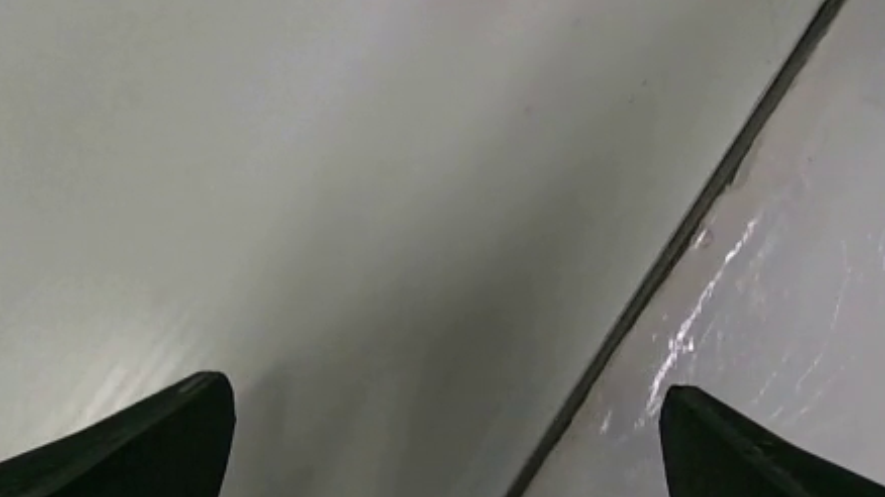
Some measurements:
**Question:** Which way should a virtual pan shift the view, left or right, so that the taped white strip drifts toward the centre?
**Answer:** right

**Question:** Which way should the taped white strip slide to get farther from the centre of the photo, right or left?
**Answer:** right

